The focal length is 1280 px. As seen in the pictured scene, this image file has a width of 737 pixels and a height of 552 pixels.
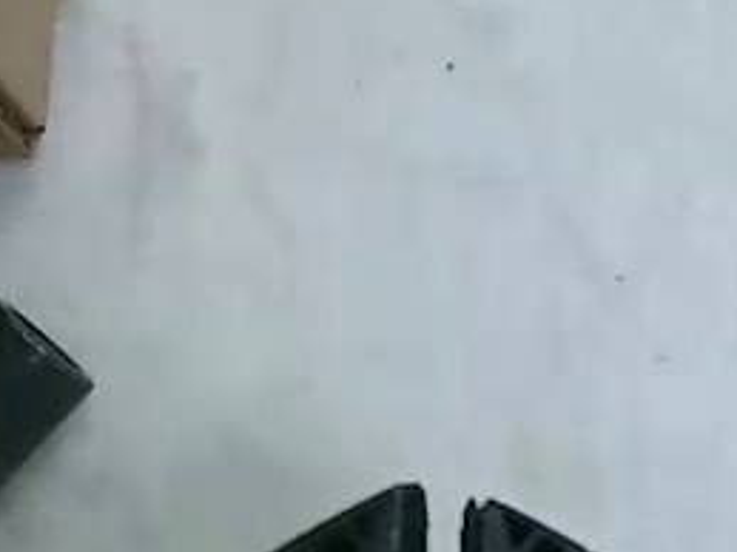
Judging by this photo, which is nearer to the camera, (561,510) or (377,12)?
(561,510)

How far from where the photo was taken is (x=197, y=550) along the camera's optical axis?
0.174 m

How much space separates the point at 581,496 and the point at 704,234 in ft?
0.134

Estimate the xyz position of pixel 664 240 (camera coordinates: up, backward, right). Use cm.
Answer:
(0.5, -17.7, 4.1)

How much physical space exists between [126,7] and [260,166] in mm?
35

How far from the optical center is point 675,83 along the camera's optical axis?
184 millimetres

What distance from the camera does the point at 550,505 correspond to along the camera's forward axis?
6.61 inches

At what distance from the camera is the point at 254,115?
0.636ft

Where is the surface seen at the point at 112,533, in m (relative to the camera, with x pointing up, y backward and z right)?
(-0.035, -0.177, -0.034)

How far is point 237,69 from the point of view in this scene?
0.645 feet

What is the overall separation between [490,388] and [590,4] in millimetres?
60

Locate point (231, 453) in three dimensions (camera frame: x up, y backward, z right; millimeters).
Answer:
(-24, -178, -19)

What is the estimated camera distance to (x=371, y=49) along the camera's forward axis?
0.194 meters

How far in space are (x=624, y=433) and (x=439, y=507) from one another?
0.027 m

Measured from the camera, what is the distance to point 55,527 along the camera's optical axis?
179mm

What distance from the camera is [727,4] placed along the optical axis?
0.612 ft

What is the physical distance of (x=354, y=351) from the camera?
17.9 centimetres
